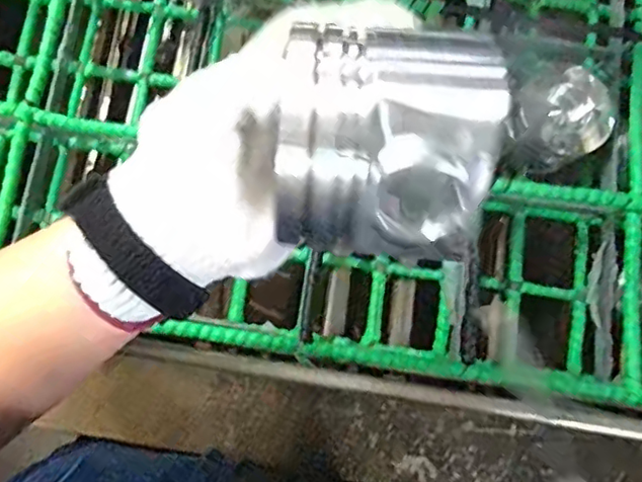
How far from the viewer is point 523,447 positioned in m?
0.576

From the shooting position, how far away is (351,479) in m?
0.560

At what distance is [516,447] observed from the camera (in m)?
0.573

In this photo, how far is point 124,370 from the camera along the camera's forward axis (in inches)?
21.88

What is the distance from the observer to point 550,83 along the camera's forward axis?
55.4cm

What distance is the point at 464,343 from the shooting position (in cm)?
61.0

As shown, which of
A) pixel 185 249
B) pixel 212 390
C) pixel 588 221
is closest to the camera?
pixel 185 249

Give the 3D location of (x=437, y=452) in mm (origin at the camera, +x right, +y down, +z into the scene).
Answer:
(101, 181, 566)

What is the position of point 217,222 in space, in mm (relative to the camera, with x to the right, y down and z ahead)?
(-44, -9, 259)

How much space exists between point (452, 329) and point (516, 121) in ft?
0.676

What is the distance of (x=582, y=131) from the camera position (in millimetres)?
564

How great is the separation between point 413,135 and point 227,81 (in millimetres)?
82

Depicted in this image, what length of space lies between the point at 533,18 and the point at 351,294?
340mm

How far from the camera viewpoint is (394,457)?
565 mm

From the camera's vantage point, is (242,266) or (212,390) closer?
(242,266)

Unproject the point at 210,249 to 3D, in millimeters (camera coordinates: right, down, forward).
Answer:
(-48, 3, 262)

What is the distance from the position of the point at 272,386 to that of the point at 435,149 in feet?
1.298

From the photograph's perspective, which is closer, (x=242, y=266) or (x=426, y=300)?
(x=242, y=266)

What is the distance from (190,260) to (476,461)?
1.319ft

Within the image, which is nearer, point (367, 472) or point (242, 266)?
point (242, 266)

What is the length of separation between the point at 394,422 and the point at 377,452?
0.095 feet

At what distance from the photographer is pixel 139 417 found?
21.69 inches

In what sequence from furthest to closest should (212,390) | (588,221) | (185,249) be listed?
(588,221), (212,390), (185,249)
